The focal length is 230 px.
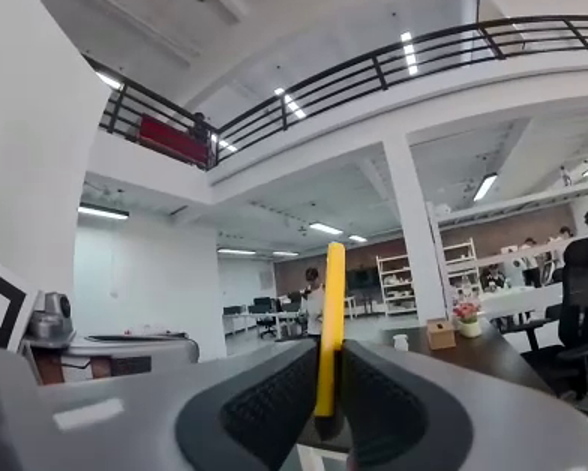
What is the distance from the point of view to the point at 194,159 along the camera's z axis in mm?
3039

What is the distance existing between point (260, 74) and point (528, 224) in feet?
23.832

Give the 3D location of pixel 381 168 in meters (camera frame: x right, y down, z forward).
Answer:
(1.155, -0.905, 2.785)

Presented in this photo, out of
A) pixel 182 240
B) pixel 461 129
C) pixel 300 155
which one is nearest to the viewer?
pixel 461 129

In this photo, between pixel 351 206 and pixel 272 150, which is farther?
pixel 351 206

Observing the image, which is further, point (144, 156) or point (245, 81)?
point (245, 81)

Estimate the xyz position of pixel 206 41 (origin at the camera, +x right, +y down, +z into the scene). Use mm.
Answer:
(-1978, -4004, 3793)

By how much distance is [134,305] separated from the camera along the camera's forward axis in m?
2.865

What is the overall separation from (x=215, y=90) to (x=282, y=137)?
8.435 feet

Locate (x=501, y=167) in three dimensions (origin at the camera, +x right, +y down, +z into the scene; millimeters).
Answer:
(2819, -968, 2241)

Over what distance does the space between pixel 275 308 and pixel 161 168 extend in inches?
161.16

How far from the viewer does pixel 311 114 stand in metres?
2.438

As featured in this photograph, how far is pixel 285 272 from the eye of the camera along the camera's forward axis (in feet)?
20.066

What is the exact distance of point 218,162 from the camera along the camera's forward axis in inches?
125.20

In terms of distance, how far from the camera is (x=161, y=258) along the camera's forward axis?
3.396 meters

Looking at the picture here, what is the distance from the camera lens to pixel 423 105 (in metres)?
1.568

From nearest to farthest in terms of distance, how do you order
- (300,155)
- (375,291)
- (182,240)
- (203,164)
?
(300,155) → (203,164) → (182,240) → (375,291)

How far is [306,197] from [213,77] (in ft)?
9.035

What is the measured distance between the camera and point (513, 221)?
3820mm

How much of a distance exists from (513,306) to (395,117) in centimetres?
188.4

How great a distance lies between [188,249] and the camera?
12.654 feet

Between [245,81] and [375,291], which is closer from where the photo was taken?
[245,81]

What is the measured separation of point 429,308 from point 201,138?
141.42 inches
